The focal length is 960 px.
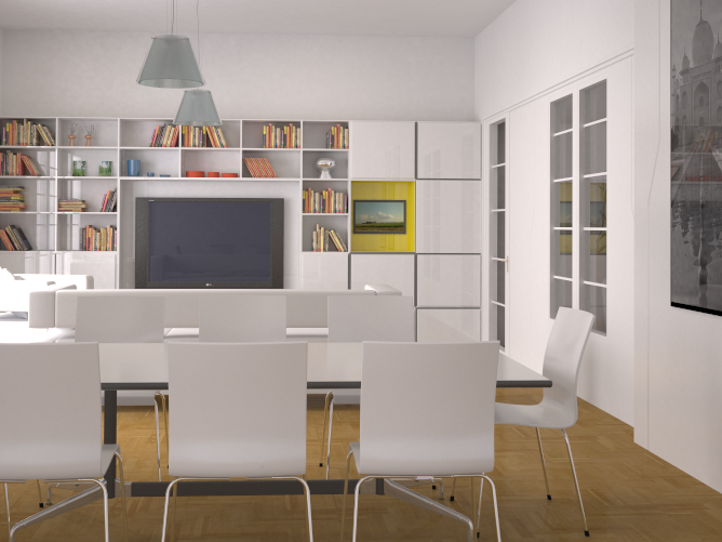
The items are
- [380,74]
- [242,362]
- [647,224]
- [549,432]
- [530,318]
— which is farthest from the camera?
[380,74]

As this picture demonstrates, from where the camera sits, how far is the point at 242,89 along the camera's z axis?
10814mm

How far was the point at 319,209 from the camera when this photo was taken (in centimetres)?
1063

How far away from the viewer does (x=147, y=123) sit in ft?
34.9

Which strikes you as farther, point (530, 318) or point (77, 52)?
point (77, 52)

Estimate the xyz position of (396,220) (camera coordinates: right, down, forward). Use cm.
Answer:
(40, -58, 1097)

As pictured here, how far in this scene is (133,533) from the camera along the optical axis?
163 inches

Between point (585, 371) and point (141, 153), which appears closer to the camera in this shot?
point (585, 371)

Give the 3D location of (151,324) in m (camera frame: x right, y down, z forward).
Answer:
(-1.13, 0.29, 5.18)

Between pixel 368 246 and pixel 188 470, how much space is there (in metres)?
7.74

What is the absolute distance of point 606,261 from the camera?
22.6 ft

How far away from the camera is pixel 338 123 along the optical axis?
10852mm

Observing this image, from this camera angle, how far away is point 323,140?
1084 cm

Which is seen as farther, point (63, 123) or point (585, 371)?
point (63, 123)

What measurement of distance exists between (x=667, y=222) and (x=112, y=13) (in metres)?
6.50

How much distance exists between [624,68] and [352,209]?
4.84 metres

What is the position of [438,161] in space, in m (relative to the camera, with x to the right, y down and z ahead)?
(0.86, -1.22, 10.68)

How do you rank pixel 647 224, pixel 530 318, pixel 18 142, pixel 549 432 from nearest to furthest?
pixel 647 224 → pixel 549 432 → pixel 530 318 → pixel 18 142

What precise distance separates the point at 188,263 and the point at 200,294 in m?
4.05

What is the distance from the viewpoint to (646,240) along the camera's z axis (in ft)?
18.9

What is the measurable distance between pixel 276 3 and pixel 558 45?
2936 millimetres

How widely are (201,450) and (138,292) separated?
11.6 feet

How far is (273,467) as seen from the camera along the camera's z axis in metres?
3.33
